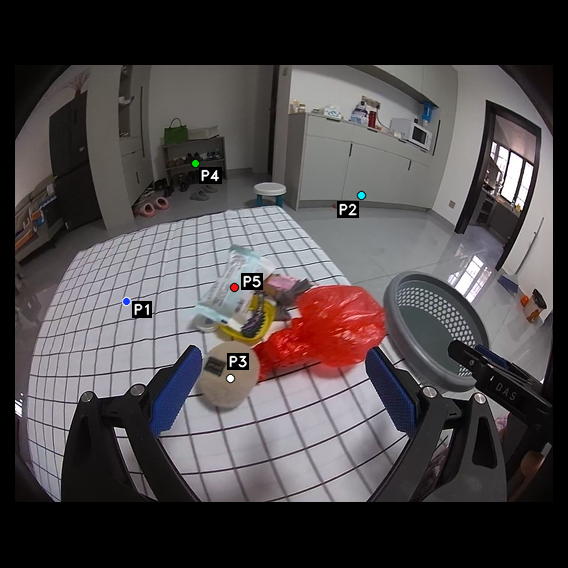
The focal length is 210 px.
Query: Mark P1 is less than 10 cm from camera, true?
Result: no
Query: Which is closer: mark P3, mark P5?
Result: Of mark P3 and mark P5, the one in front from the camera's view is mark P3.
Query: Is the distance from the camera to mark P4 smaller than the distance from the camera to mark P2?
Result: no
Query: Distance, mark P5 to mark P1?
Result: Taking depth into account, mark P5 and mark P1 are 22.3 cm apart.
